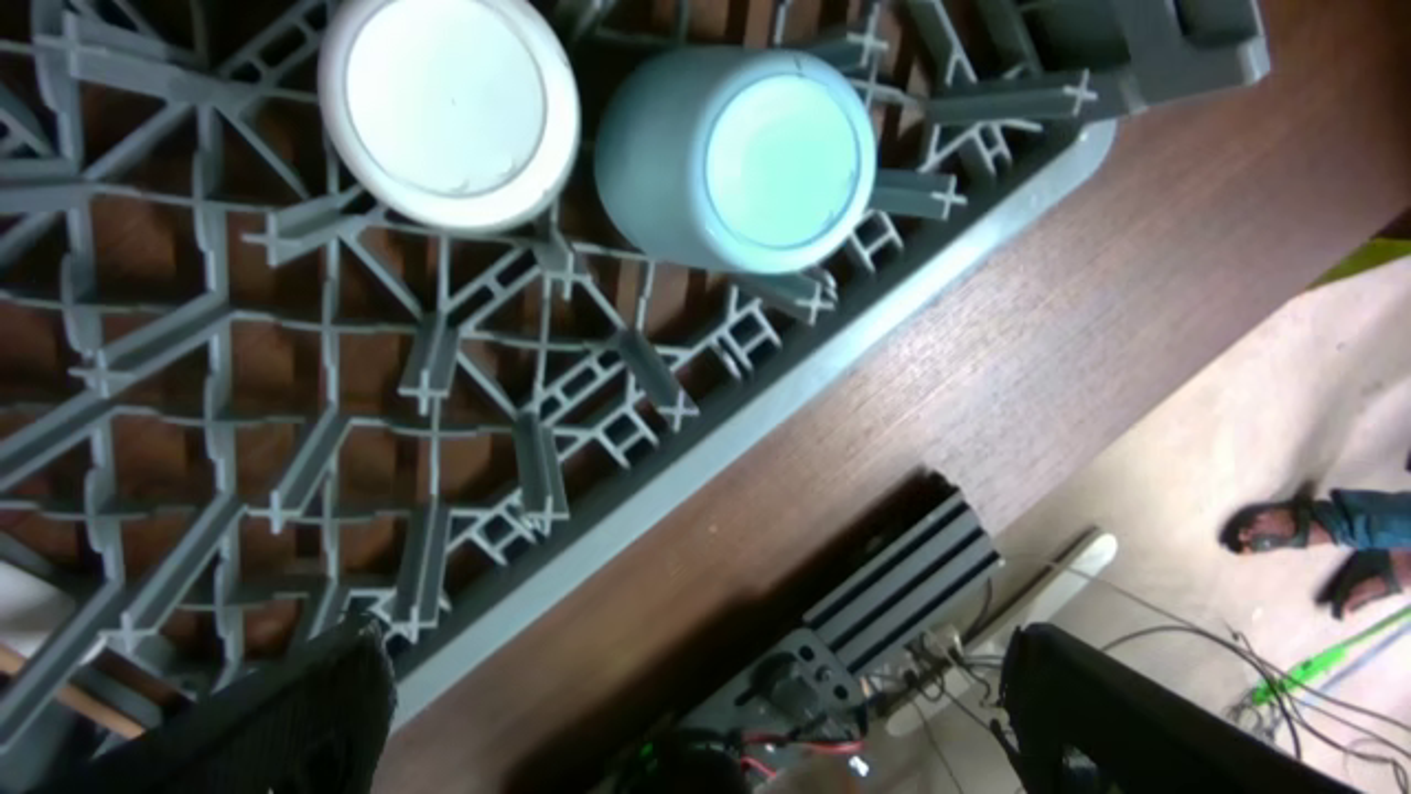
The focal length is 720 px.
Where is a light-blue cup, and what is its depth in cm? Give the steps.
Pixel: (737, 142)
Endpoints: (727, 270), (742, 50)
Size in the image = √((742 - 727)² + (270 - 50)²) = 221 px
True size ≈ 5.6 cm
Depth = focal length × true size / size in the image = 720 × 5.6 / 221 = 18.2 cm
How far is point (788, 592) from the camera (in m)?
0.378
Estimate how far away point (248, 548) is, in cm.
29.0
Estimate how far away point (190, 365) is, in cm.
26.2
